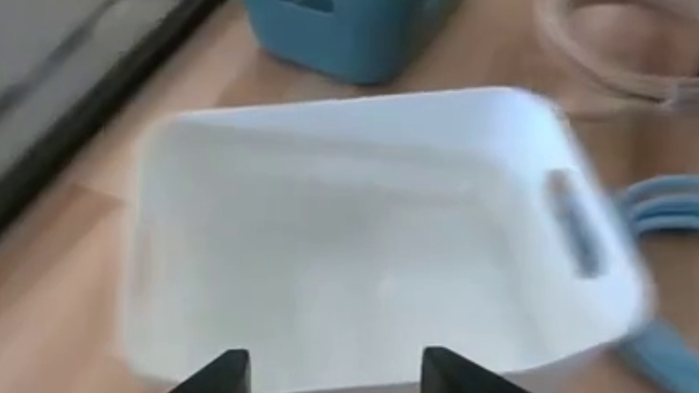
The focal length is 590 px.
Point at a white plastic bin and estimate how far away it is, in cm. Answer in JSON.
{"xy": [370, 228], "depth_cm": 32.9}
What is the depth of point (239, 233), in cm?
33.0
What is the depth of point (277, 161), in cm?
31.1
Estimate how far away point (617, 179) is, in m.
0.35
